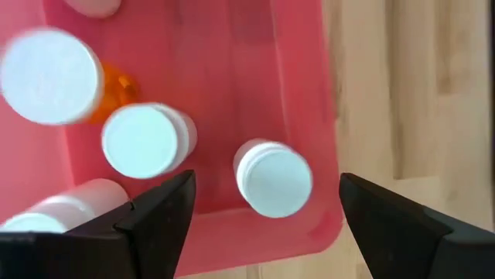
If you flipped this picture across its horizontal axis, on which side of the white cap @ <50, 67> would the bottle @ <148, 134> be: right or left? right
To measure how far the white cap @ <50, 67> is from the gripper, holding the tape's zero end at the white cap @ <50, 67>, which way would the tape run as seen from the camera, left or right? right
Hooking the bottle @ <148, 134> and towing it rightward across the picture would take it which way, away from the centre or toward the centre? toward the centre
